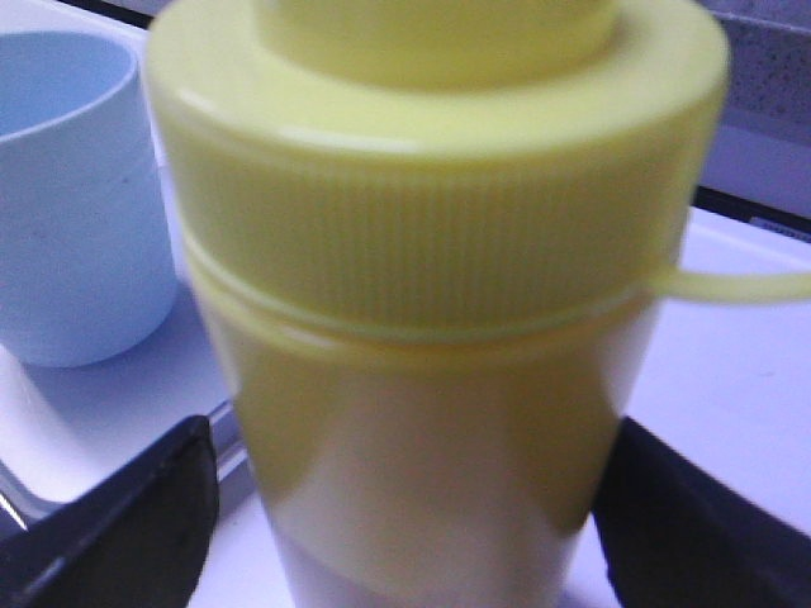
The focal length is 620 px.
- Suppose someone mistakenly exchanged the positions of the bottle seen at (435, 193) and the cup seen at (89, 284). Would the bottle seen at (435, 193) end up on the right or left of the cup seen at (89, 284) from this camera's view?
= left
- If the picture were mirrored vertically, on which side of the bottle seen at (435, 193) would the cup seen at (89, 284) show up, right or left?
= left
